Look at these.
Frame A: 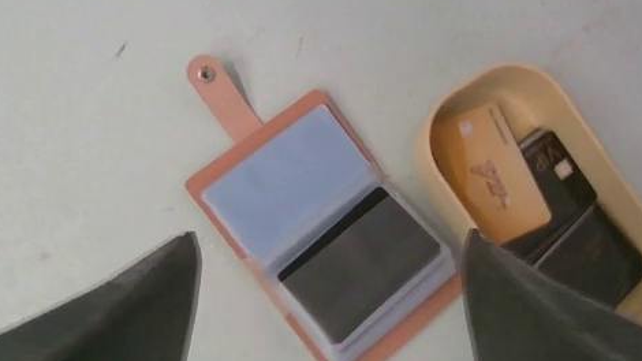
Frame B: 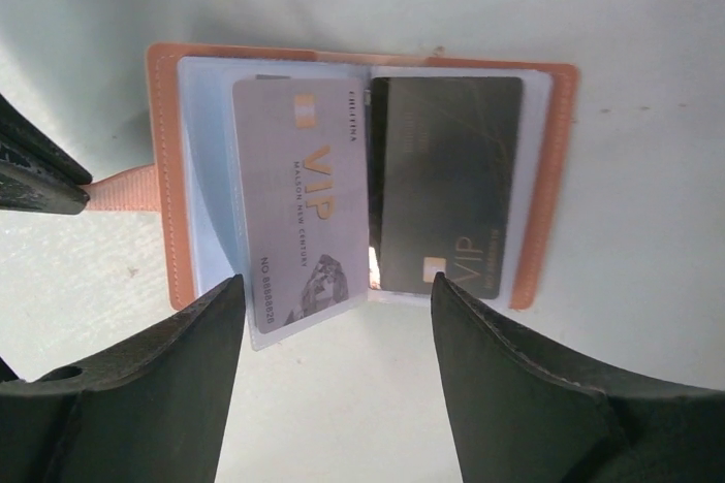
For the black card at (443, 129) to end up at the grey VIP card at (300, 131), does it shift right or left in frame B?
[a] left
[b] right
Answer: a
